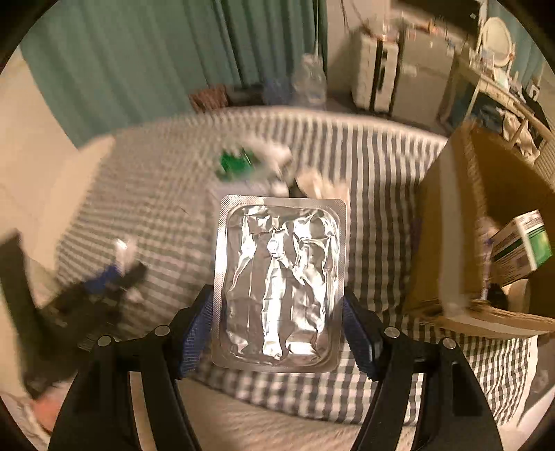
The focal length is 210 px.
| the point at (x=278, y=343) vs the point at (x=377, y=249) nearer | the point at (x=278, y=343) |
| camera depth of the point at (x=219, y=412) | 7.4 inches |
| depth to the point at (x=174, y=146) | 16.2 inches |
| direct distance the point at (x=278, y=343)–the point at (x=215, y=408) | 8.0 inches |
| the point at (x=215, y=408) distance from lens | 7.5 inches |
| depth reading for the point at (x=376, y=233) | 11.0 inches |
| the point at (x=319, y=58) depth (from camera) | 53.2 inches |
